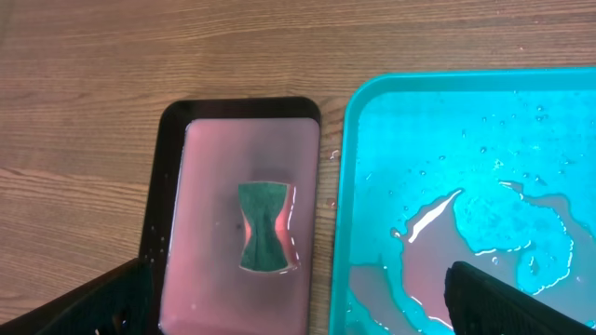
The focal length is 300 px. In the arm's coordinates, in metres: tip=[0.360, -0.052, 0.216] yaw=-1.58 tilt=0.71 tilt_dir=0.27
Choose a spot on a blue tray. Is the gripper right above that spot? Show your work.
Blue tray: pixel (468, 182)
Going straight down, the gripper lands at: (347, 248)
Error right in the picture ≈ 0.116 m
Error up in the picture ≈ 0.063 m
Picture right, in the arm's axes = (cos(yaw), sin(yaw)) = (cos(-1.58), sin(-1.58)) = (-0.009, -1.000)
Picture up, in the arm's axes = (-sin(yaw), cos(yaw)) = (1.000, -0.009)
Move = error right · picture right + error up · picture up = 0.116 · (-0.009, -1.000) + 0.063 · (1.000, -0.009) = (0.062, -0.117) m
New position = tip + move = (0.360, -0.052) + (0.062, -0.117) = (0.422, -0.169) m
Length of the move = √(0.062² + (-0.117)²) = 0.132 m
Lined up (within 0.02 m)? 0.132 ≥ 0.02, so no
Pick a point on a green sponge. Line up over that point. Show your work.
Green sponge: pixel (262, 195)
Going straight down, the gripper lands at: (347, 248)
Error right in the picture ≈ -0.082 m
Error up in the picture ≈ 0.051 m
Picture right, in the arm's axes = (cos(yaw), sin(yaw)) = (cos(-1.58), sin(-1.58)) = (-0.009, -1.000)
Picture up, in the arm's axes = (-sin(yaw), cos(yaw)) = (1.000, -0.009)
Move = error right · picture right + error up · picture up = -0.082 · (-0.009, -1.000) + 0.051 · (1.000, -0.009) = (0.052, 0.082) m
New position = tip + move = (0.360, -0.052) + (0.052, 0.082) = (0.412, 0.030) m
Length of the move = √(0.052² + 0.082²) = 0.097 m
Lined up to begin with (within 0.02 m)? 0.097 ≥ 0.02, so no
